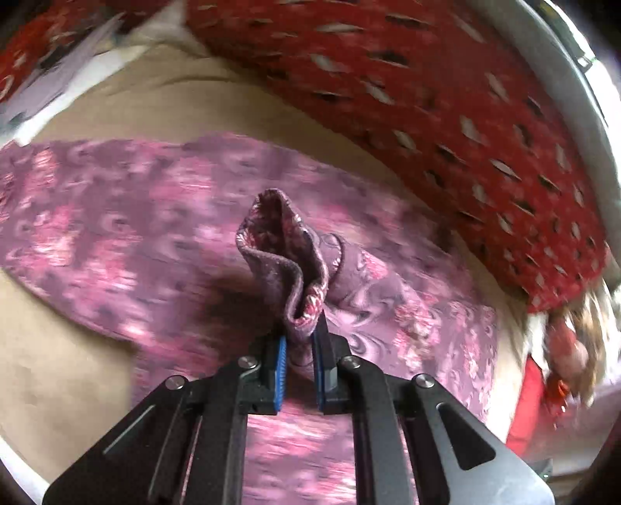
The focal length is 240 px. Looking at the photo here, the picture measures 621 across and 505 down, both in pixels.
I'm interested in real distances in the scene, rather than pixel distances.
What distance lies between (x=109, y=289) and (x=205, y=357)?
7.2 cm

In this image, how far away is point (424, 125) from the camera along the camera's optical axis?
0.831 feet

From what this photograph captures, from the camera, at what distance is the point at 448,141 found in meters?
0.253

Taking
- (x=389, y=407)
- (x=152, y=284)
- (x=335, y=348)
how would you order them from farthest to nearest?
(x=152, y=284) > (x=335, y=348) > (x=389, y=407)

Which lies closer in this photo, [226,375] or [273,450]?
[226,375]

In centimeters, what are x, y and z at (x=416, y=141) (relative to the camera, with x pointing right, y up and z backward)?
(15.4, 15.8, -27.9)

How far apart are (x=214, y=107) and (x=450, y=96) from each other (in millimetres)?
288

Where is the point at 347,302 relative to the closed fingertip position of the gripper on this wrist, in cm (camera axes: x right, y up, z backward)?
(2.7, 0.6, -1.7)

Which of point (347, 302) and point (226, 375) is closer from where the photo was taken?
point (226, 375)

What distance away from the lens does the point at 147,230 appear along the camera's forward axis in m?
0.131

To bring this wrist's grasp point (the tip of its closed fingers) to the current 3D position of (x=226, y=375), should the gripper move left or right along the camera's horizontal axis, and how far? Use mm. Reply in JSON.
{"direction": "left", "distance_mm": 25}

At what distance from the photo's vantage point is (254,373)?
0.238ft

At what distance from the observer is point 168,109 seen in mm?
210

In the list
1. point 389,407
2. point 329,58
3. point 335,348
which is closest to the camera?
point 389,407

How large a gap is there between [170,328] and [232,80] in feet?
1.073

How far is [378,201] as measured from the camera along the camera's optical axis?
0.224 m

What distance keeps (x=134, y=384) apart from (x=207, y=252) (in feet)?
0.321

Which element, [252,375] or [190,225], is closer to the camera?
[252,375]

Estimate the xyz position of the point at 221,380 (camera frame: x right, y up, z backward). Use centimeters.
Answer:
(-2.7, -3.9, -6.5)

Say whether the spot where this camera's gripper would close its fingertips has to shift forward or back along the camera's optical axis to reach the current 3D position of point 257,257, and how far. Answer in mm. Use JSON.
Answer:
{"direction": "back", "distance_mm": 31}

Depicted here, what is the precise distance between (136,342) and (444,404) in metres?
0.150

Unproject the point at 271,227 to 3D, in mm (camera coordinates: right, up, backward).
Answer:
(-16, 14, -116)

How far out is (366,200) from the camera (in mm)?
217

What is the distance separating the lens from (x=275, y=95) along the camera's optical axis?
0.953 feet

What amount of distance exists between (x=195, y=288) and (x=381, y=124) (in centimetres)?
30.3

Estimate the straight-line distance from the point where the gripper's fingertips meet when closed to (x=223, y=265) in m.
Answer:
0.061

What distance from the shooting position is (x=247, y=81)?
27.4 cm
